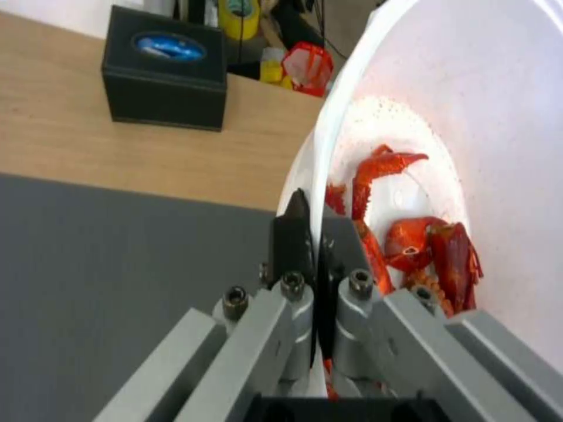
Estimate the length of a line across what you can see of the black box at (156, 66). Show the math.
Real span ≈ 20.1 cm
Edge pixels: (103, 62), (226, 73)
Span in the image = √((226 - 103)² + (73 - 62)²) = 123 px
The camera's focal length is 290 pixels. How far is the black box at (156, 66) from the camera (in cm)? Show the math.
Depth = focal length · real span / span in the image = 290 · 20.1 / 123 = 47.4 cm
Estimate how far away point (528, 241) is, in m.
0.208
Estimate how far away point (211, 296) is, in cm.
46.5
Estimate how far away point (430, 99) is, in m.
0.213
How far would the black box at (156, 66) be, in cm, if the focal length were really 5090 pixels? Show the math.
Depth = focal length · real span / span in the image = 5090 · 20.1 / 123 = 831.8 cm
